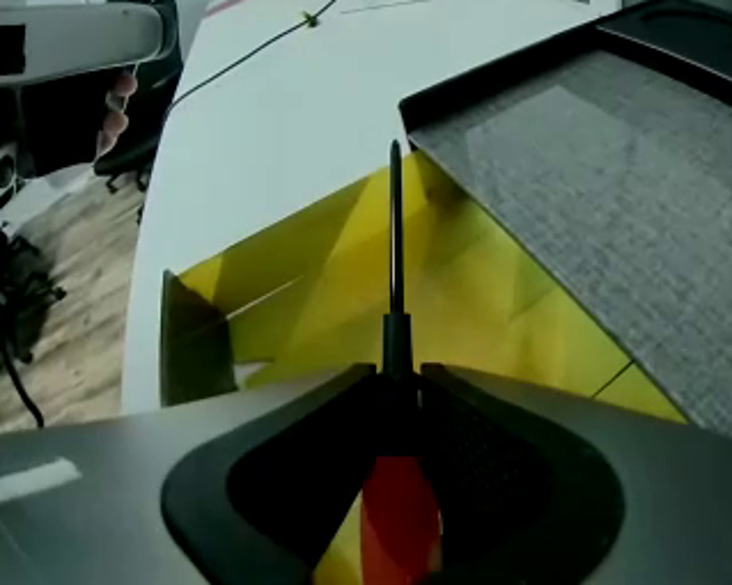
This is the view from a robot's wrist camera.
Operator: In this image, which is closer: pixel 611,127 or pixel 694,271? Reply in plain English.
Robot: Pixel 694,271 is nearer the lens.
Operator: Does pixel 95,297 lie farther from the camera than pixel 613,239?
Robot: yep
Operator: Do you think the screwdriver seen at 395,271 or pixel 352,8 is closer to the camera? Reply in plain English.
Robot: Closer: the screwdriver seen at 395,271
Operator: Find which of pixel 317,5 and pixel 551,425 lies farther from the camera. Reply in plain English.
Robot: Pixel 317,5 is the more distant one.
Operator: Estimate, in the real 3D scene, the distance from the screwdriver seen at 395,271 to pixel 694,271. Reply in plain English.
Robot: My estimate is 10.4 centimetres.
